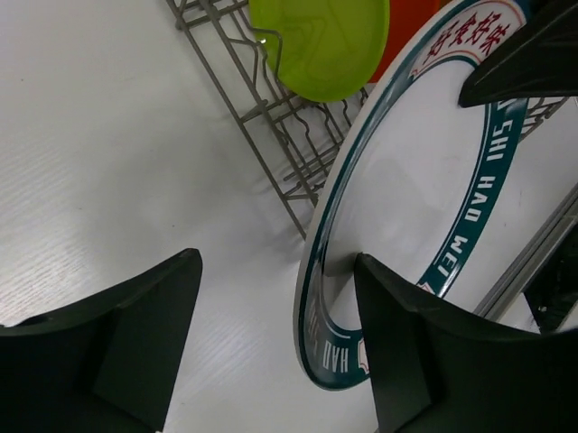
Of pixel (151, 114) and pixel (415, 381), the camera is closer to pixel (415, 381).
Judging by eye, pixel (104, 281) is 297 mm from the camera.
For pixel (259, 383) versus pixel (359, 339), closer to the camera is pixel (359, 339).
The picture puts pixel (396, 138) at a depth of 146 mm.
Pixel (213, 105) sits 345 mm from the camera.
